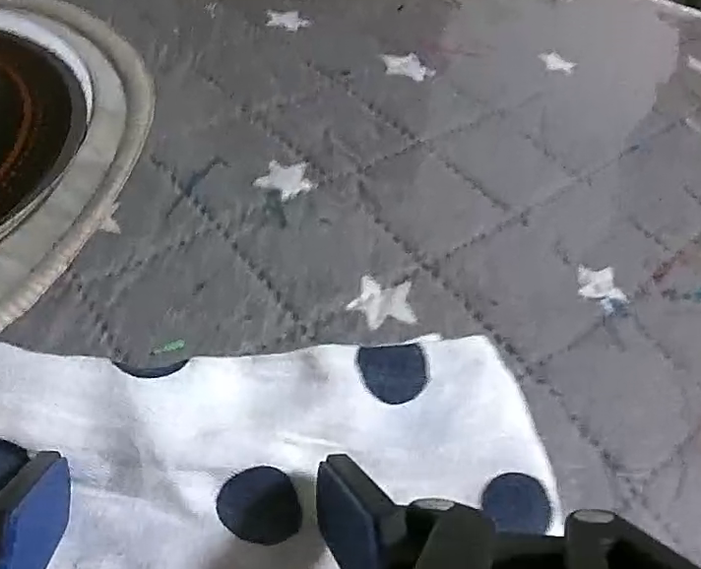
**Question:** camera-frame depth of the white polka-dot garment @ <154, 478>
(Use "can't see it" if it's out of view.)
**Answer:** Estimated at 0.143 m.

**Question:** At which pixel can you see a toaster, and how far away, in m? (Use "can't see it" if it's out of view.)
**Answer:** can't see it

